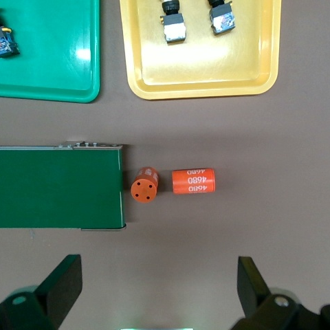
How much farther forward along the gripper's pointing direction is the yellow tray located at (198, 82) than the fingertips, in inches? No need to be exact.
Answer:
14 inches
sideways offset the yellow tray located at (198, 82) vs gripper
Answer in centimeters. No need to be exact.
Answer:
5 centimeters right
